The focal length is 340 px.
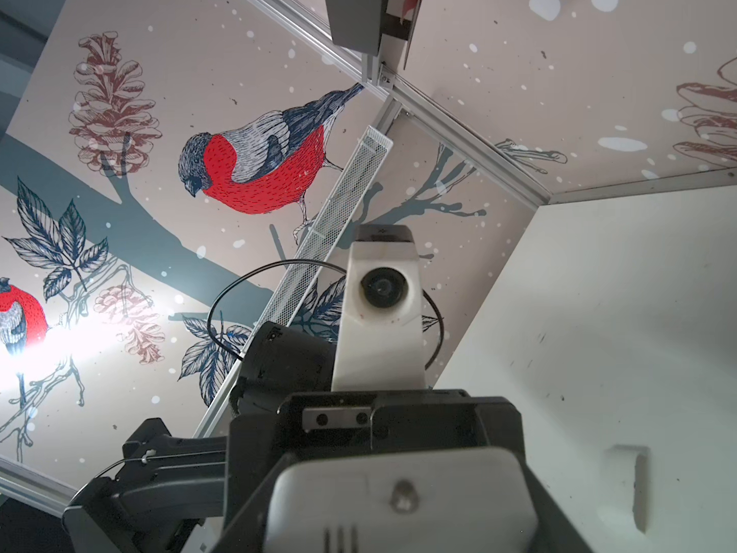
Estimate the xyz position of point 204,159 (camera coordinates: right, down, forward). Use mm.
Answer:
(-320, -218, 716)

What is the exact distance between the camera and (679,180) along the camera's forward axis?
377 millimetres

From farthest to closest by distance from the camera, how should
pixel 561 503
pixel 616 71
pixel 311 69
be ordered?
pixel 311 69, pixel 616 71, pixel 561 503

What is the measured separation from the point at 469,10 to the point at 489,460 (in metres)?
0.487

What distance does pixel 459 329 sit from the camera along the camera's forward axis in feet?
2.494

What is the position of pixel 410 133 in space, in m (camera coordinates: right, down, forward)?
(0.090, -0.277, 0.703)

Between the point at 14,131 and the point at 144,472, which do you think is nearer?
the point at 144,472

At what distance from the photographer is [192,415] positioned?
789 mm

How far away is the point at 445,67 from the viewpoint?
54.0 centimetres

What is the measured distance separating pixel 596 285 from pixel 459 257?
0.347 m

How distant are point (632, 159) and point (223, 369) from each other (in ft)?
2.696

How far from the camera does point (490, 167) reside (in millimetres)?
692

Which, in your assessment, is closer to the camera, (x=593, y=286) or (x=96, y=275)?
(x=593, y=286)

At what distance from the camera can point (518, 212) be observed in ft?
2.376

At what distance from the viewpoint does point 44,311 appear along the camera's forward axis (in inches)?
29.85

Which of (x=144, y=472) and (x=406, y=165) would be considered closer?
(x=144, y=472)

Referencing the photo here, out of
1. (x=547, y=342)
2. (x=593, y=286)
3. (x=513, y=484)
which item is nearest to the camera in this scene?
(x=513, y=484)

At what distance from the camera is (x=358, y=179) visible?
0.662 m

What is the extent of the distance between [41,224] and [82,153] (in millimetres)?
154

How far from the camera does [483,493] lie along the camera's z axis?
0.067 metres

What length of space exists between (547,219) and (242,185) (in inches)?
23.65

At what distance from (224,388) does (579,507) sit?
2.174 feet

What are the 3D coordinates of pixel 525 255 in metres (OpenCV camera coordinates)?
(0.298, -0.037, 0.623)
